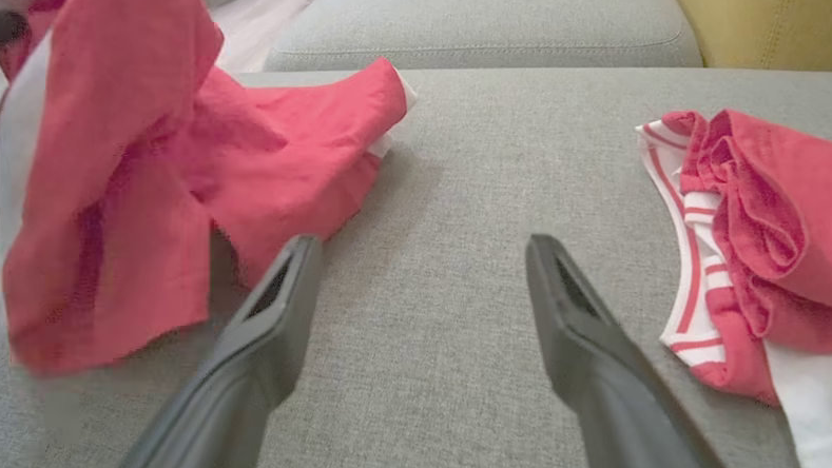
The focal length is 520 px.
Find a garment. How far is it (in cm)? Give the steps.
Pixel: (147, 153)
Edges: (9, 337), (206, 8)
Size in pixels = sqrt((206 - 9)^2 + (337 - 8)^2) = 383 px
Real size ≈ 15.9 cm
Distance = focal length * real size / size in pixels = 520 * 15.9 / 383 = 21.6 cm
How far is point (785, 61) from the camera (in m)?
0.52
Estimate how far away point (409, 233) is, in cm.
27.0
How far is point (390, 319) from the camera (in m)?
0.23
